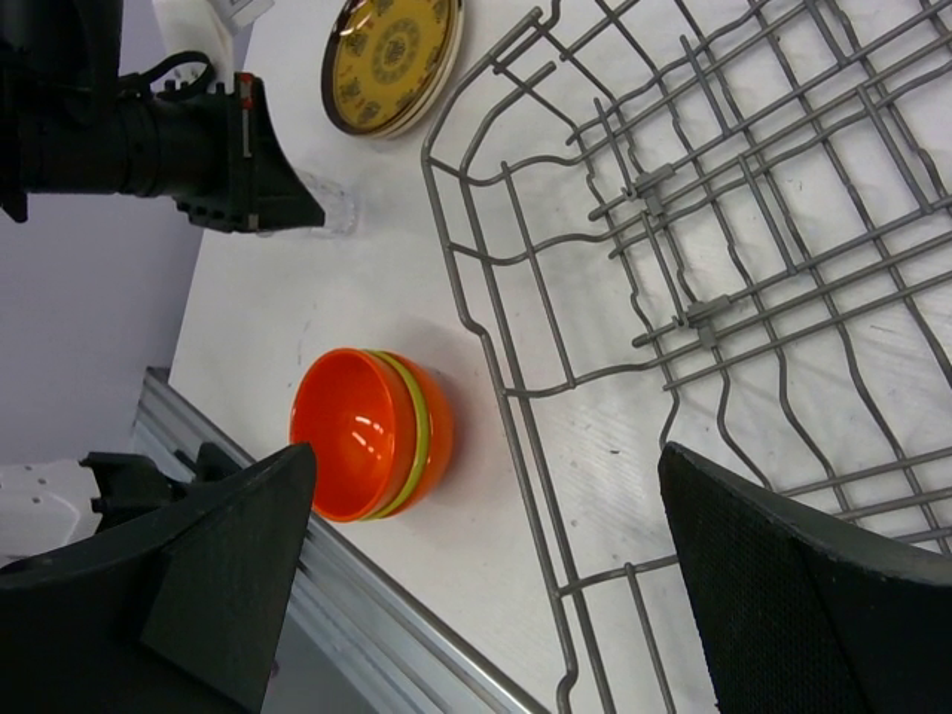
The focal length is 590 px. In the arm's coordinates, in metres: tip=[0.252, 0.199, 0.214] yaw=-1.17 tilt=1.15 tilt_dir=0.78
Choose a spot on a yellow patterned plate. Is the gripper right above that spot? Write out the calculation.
Yellow patterned plate: pixel (388, 48)
Where the gripper would land: (731, 441)
Error right in the image: about -0.251 m
Error up in the image: about 0.326 m
Image right, in the arm's axes = (cos(yaw), sin(yaw)) = (cos(-1.17), sin(-1.17)) = (0.390, -0.921)
Image up, in the arm's axes = (-sin(yaw), cos(yaw)) = (0.921, 0.390)
Move = error right * image right + error up * image up = -0.251 * (0.390, -0.921) + 0.326 * (0.921, 0.390) = (0.202, 0.358) m
Target = tip + move = (0.252, 0.199) + (0.202, 0.358) = (0.454, 0.557) m
Distance to move = sqrt(0.202^2 + 0.358^2) = 0.411 m
Lined up (within 0.02 m)? 0.411 >= 0.02, so no
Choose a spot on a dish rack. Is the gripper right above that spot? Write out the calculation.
Dish rack: pixel (775, 229)
Where the gripper would land: (731, 441)
Error right in the image: about 0.030 m
Error up in the image: about 0.106 m
Image right, in the arm's axes = (cos(yaw), sin(yaw)) = (cos(-1.17), sin(-1.17)) = (0.390, -0.921)
Image up, in the arm's axes = (-sin(yaw), cos(yaw)) = (0.921, 0.390)
Move = error right * image right + error up * image up = 0.030 * (0.390, -0.921) + 0.106 * (0.921, 0.390) = (0.109, 0.014) m
Target = tip + move = (0.252, 0.199) + (0.109, 0.014) = (0.361, 0.213) m
Distance to move = sqrt(0.109^2 + 0.014^2) = 0.110 m
Lined up (within 0.02 m)? 0.110 >= 0.02, so no
